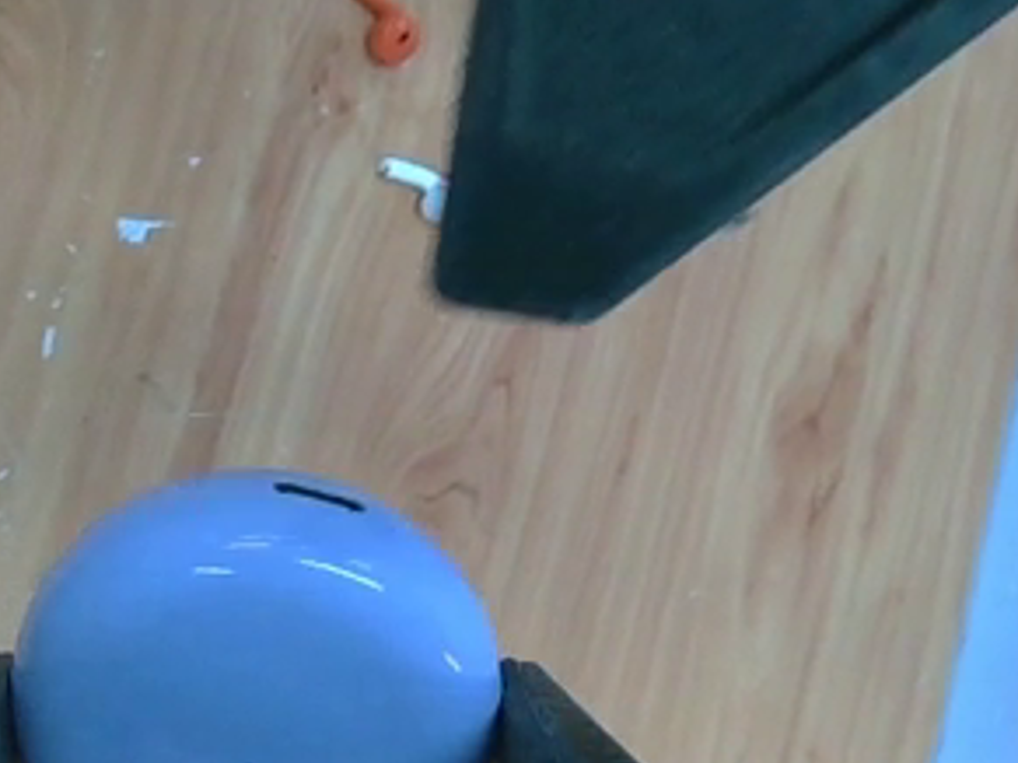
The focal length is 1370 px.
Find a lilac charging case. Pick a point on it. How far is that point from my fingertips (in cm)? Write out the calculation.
Where the fingertips would meet: pixel (259, 692), depth ≈ 14.9 cm
Lilac charging case: pixel (253, 687), depth ≈ 12.7 cm
Ahead = object depth - fingertip depth = 12.7 - 14.9 = -2.2 cm
Right of the fingertips ≈ 0.0 cm
Down from the fingertips ≈ -0.3 cm
Distance = sqrt(ahead^2 + right^2 + down^2) = sqrt((-2.2)^2 + 0.0^2 + (-0.3)^2) = 2.2 cm
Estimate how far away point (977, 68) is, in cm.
64.3
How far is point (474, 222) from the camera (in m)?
0.097
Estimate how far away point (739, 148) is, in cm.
9.3
